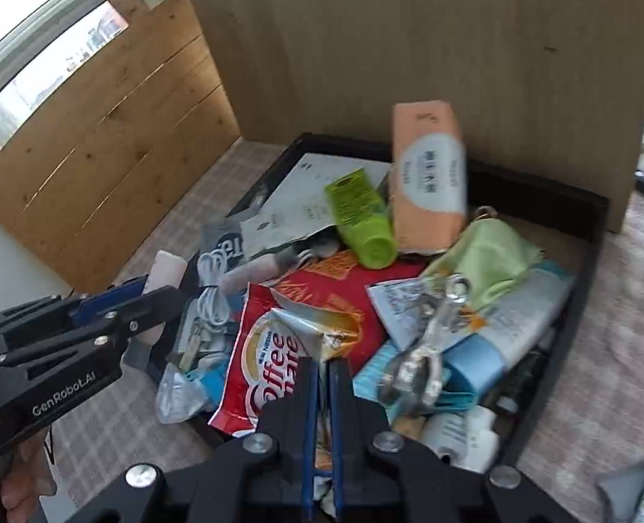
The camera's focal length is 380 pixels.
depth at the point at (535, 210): 29 centimeters.
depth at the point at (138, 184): 52 centimeters.
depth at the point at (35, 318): 16 centimeters.
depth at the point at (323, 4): 32 centimeters.
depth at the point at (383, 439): 8 centimeters.
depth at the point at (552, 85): 23 centimeters.
